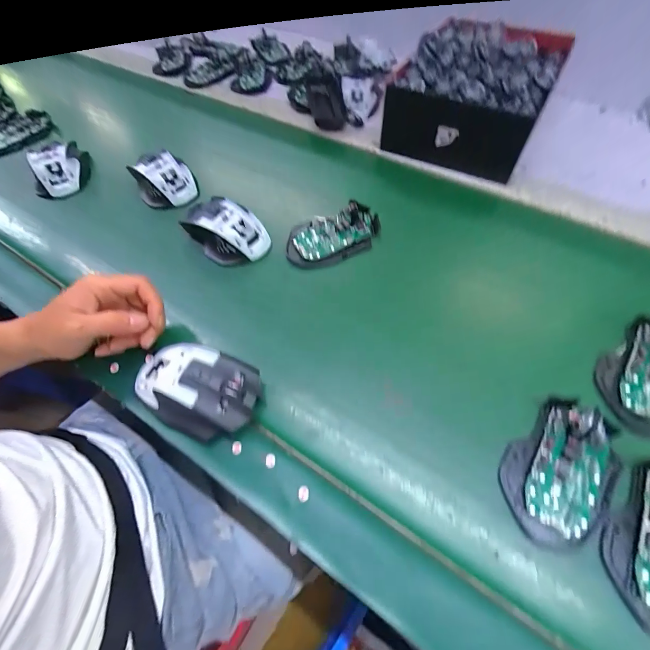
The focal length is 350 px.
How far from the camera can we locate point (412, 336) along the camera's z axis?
606 mm

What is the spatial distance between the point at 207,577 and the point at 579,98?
31.55 inches

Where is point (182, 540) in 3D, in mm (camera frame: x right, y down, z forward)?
(-161, 243, 391)

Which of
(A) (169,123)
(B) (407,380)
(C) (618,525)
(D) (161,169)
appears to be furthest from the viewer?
(A) (169,123)

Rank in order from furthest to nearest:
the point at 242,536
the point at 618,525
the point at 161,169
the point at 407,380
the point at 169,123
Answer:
the point at 169,123 > the point at 407,380 > the point at 161,169 > the point at 242,536 > the point at 618,525

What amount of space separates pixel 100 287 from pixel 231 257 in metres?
0.137

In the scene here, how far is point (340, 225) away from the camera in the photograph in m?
0.415

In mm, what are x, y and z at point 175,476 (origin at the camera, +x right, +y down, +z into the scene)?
(-187, 188, 431)

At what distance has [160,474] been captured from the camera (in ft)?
1.385

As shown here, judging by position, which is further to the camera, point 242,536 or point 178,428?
point 242,536

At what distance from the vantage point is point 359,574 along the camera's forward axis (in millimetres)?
250

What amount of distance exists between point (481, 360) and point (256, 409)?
44.4cm

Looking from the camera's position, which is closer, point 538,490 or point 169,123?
point 538,490

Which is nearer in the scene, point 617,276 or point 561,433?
point 561,433

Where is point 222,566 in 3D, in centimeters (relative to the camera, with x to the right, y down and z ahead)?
(-11.5, 27.1, 39.0)

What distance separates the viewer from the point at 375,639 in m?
0.642

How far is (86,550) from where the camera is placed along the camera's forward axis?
12.82 inches

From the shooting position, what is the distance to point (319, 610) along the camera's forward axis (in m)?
0.787

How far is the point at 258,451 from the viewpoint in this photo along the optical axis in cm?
29.8

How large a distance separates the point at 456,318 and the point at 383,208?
22.0cm

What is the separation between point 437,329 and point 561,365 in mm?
199

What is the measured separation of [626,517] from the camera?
0.853 ft

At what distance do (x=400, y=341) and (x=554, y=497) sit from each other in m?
0.368
